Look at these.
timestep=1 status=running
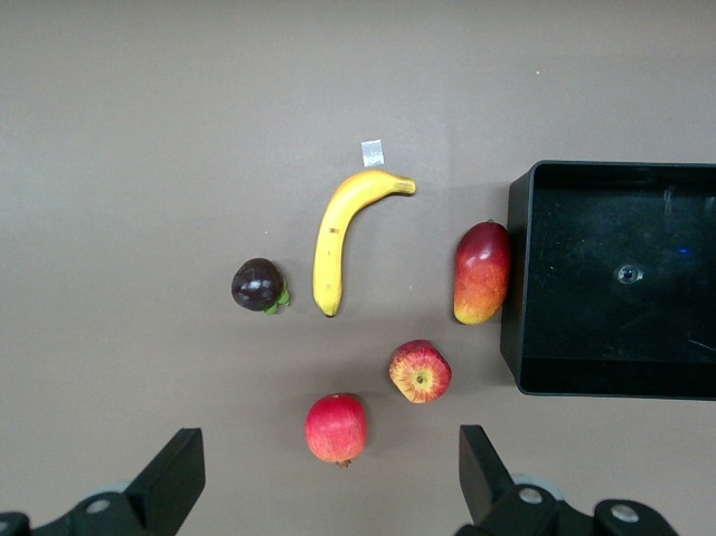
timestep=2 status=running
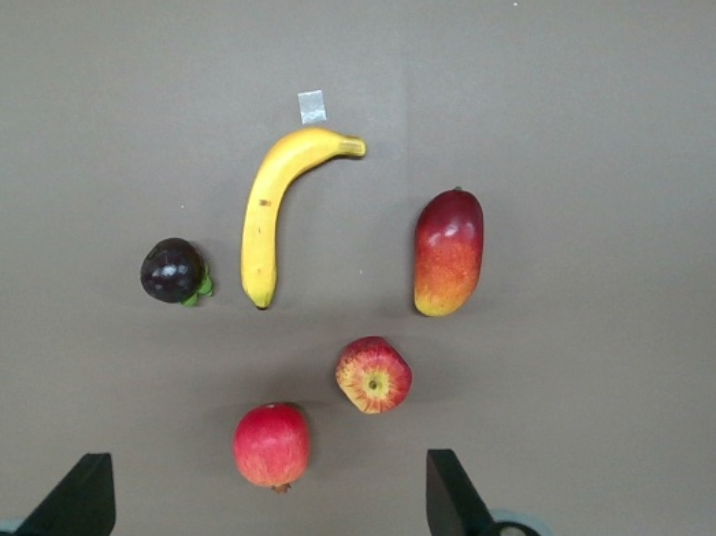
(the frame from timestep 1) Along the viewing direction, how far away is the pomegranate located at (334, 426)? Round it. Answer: 0.50 m
